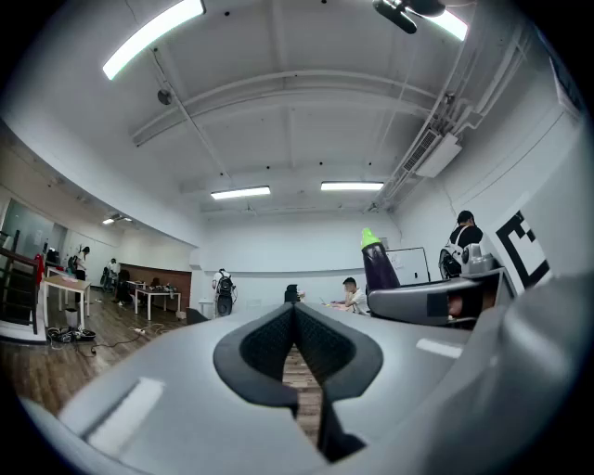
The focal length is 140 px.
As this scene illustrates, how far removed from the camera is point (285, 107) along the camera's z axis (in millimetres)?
1741

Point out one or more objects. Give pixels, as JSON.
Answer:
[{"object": "eggplant", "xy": [379, 263]}]

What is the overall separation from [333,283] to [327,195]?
95.62 inches

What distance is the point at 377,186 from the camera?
100.77 inches

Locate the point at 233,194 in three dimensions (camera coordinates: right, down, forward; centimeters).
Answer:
(-124.6, -84.6, 268.2)

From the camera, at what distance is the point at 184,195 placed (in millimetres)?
3168

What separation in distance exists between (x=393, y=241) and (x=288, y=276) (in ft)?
11.164

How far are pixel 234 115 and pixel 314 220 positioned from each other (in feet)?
10.511

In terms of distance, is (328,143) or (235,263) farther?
(235,263)

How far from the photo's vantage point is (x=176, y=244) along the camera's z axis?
417.6cm

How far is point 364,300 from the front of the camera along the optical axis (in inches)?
96.53

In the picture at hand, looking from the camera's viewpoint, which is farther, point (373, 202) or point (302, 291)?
point (373, 202)

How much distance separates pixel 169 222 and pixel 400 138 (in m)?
5.437

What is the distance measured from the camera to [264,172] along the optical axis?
2982mm

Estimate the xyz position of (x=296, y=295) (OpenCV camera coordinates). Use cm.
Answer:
(5.4, 150.0, 334.1)

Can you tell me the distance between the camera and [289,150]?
2.530m

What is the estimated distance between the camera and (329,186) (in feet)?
8.427
